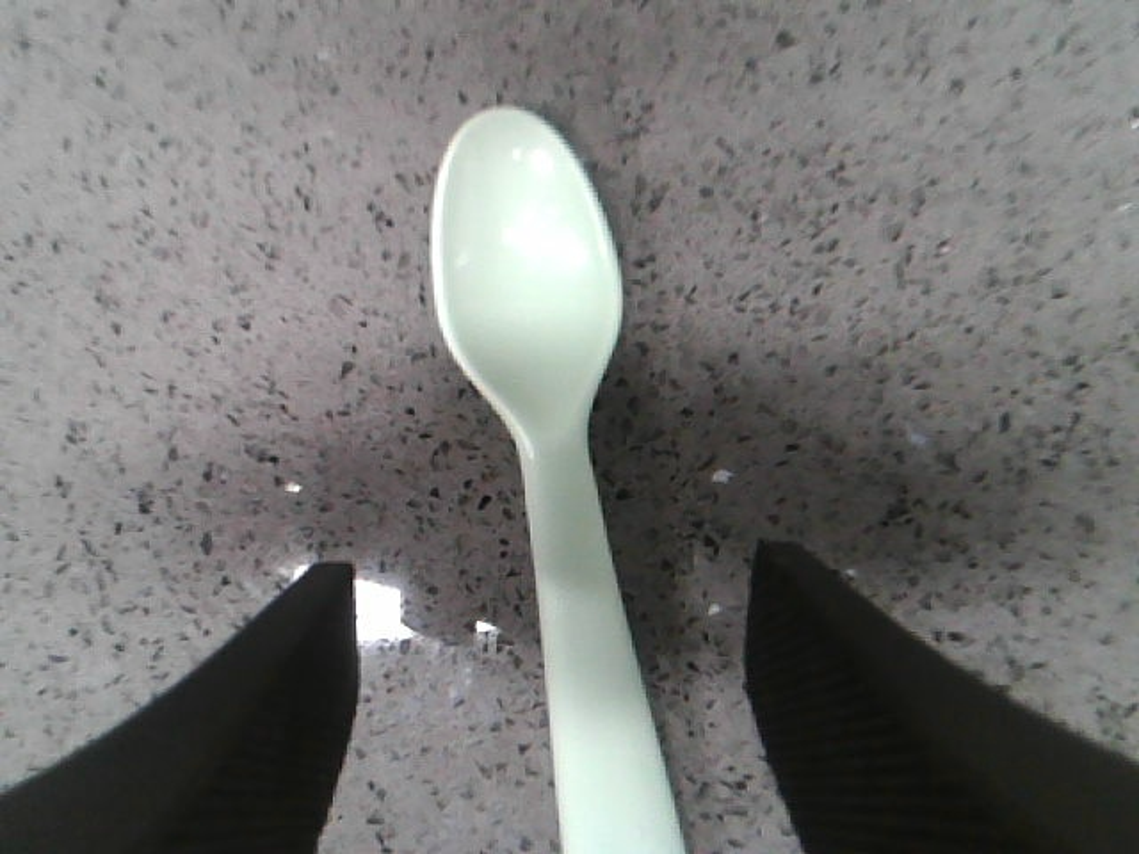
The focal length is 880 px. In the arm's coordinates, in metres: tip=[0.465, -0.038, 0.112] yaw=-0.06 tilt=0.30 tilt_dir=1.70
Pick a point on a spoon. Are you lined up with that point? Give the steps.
Spoon: at (529, 265)
Spot straight below the gripper: (558, 540)
Offset right in the image ≈ -0.006 m
Offset up in the image ≈ 0.049 m
Image right, in the arm's axes = (cos(yaw), sin(yaw)) = (cos(-0.06), sin(-0.06)) = (0.998, -0.060)
Image up, in the arm's axes = (-sin(yaw), cos(yaw)) = (0.060, 0.998)
Move = offset right × image right + offset up × image up = -0.006 × (0.998, -0.060) + 0.049 × (0.060, 0.998) = (-0.003, 0.049) m
New position = tip + move = (0.465, -0.038) + (-0.003, 0.049) = (0.462, 0.011) m
Length of the move = √((-0.003)² + 0.049²) = 0.049 m
Lined up (within 0.02 m)? 0.049 ≥ 0.02, so no
